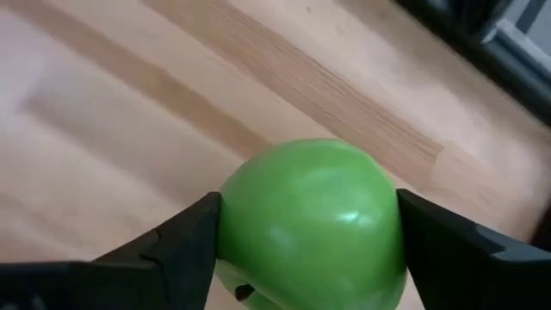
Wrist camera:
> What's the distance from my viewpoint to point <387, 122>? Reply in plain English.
The depth is 18.7cm.
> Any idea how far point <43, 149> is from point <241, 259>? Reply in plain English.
approx 13.6cm
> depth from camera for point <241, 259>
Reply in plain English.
Depth: 8.4cm.
